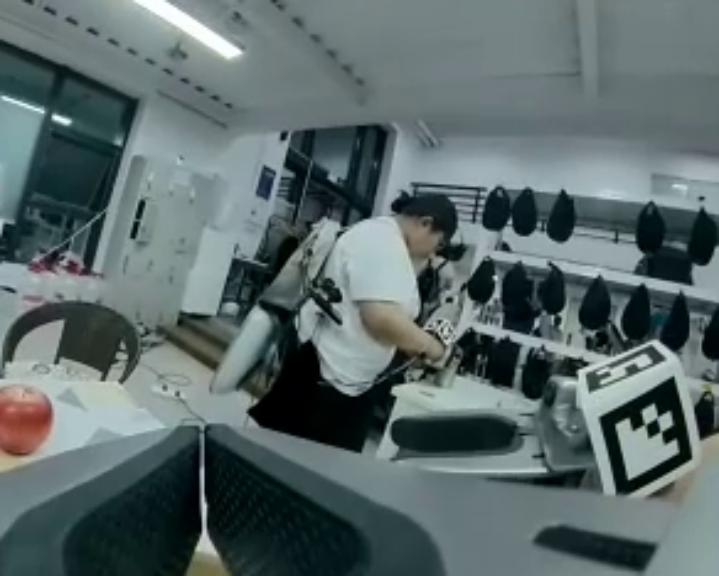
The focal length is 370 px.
the spot at pixel (139,188) depth (from camera) (m)	3.05
the spot at pixel (23,144) camera depth (m)	2.42
depth at the spot at pixel (469,166) (m)	7.65
